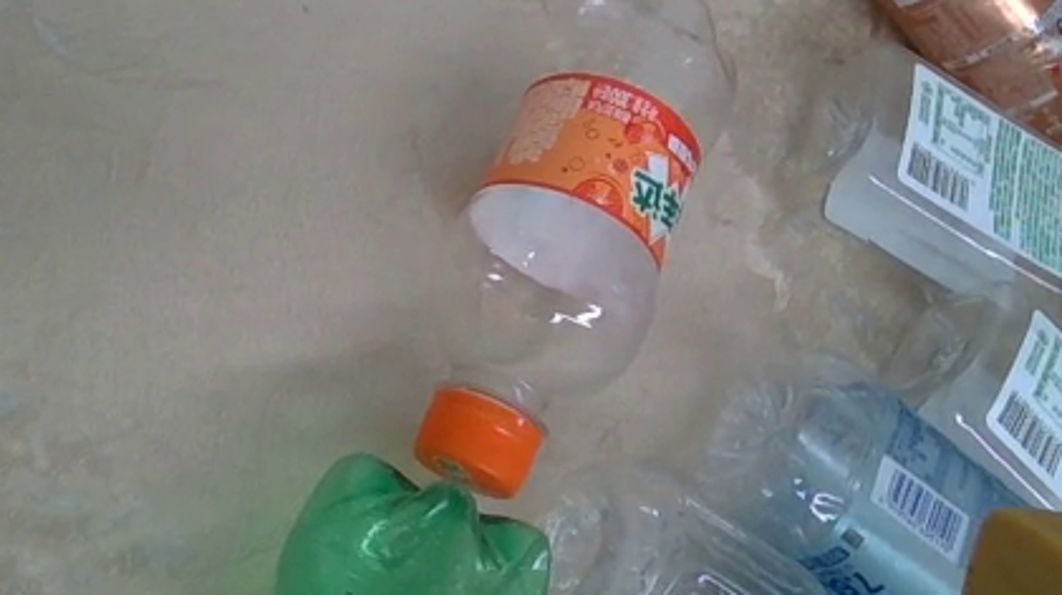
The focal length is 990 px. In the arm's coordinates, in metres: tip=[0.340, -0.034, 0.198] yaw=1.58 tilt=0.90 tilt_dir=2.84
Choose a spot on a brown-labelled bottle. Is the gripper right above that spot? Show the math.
Brown-labelled bottle: at (992, 18)
Where the gripper would land: (208, 583)
Gap right in the image ≈ 0.263 m
Gap up in the image ≈ 0.203 m
Image right, in the arm's axes = (cos(yaw), sin(yaw)) = (cos(1.58), sin(1.58)) = (-0.009, 1.000)
Image up, in the arm's axes = (-sin(yaw), cos(yaw)) = (-1.000, -0.009)
Move = gap right × image right + gap up × image up = 0.263 × (-0.009, 1.000) + 0.203 × (-1.000, -0.009) = (-0.205, 0.261) m
New position = tip + move = (0.340, -0.034) + (-0.205, 0.261) = (0.135, 0.227) m
Length of the move = √((-0.205)² + 0.261²) = 0.332 m
Lined up (within 0.02 m)? 0.332 ≥ 0.02, so no
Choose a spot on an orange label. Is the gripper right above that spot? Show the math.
Orange label: at (586, 142)
Where the gripper would land: (208, 583)
Gap right in the image ≈ 0.082 m
Gap up in the image ≈ 0.113 m
Image right, in the arm's axes = (cos(yaw), sin(yaw)) = (cos(1.58), sin(1.58)) = (-0.009, 1.000)
Image up, in the arm's axes = (-sin(yaw), cos(yaw)) = (-1.000, -0.009)
Move = gap right × image right + gap up × image up = 0.082 × (-0.009, 1.000) + 0.113 × (-1.000, -0.009) = (-0.114, 0.081) m
New position = tip + move = (0.340, -0.034) + (-0.114, 0.081) = (0.226, 0.047) m
Length of the move = √((-0.114)² + 0.081²) = 0.140 m
Lined up (within 0.02 m)? 0.140 ≥ 0.02, so no
